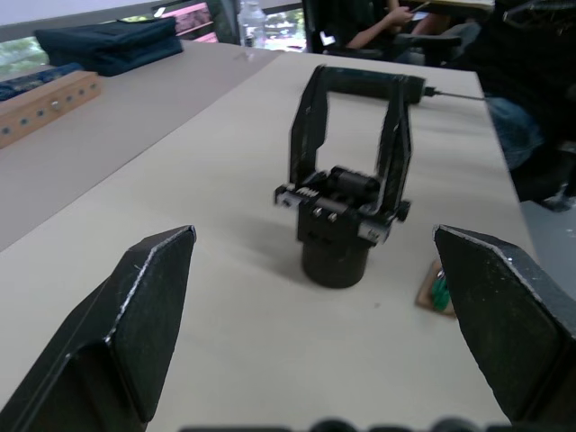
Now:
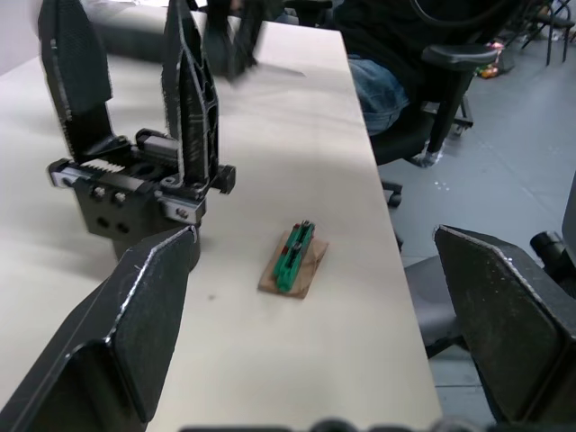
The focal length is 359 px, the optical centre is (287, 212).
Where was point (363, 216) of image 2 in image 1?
hidden
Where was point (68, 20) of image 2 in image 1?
[318, 94]
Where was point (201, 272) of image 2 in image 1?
[367, 283]
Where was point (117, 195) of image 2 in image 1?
[330, 216]
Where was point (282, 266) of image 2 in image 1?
[440, 288]
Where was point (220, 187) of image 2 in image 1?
[398, 216]
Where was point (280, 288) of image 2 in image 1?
[436, 306]
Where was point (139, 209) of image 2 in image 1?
[342, 227]
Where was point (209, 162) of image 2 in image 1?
[399, 197]
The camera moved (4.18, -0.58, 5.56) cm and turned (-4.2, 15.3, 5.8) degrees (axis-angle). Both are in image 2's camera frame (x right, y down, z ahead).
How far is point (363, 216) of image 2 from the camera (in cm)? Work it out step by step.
Match in image 1: hidden, so can't triangulate
Depth by eye ≈ 26.2 cm
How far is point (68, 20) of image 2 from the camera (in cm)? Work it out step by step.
Match in image 1: (318, 94)
Lens distortion: small
With the camera's turn undone = (318, 94) rotated by (4.2, -15.3, -5.8) degrees = (207, 64)
Shift in x = 207 − 68 = 139 px
Pixels from centre = 207 − 287 = -80 px
Depth = (focal length × move right − pixels from centre × move ahead) ÷ shift = (359 × 4.18 − (-80) × 5.56) ÷ 139 = (1500.62 − (-444.8)) ÷ 139 = 1945.42 ÷ 139 = 14.0 cm
